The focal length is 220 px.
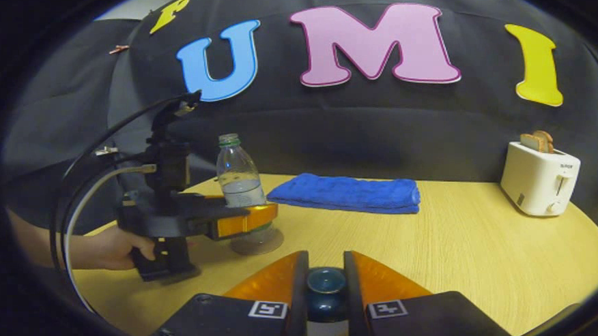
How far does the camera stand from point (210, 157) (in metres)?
0.79

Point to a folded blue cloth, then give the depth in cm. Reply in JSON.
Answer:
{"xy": [347, 193], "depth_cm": 49.7}

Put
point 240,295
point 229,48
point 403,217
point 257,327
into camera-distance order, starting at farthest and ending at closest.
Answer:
point 229,48, point 403,217, point 240,295, point 257,327

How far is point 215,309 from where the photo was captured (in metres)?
0.06

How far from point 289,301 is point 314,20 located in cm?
62.2

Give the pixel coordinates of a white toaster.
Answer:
(538, 180)

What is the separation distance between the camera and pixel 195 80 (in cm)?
65.2

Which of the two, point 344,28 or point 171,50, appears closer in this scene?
point 344,28

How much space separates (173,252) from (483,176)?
0.72 metres

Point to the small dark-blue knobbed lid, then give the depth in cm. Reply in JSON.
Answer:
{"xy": [325, 289], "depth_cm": 9.8}

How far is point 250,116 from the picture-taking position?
25.23 inches

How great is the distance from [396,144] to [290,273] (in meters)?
0.50

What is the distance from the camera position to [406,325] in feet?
0.16

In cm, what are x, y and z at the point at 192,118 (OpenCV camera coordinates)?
(-40.1, -21.1, 73.2)

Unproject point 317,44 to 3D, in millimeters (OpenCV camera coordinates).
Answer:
(37, -358, 473)

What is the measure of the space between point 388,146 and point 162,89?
891 millimetres

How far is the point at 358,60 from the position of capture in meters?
0.46

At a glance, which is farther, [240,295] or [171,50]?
[171,50]

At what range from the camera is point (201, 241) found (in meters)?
0.39

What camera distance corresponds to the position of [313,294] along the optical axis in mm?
97
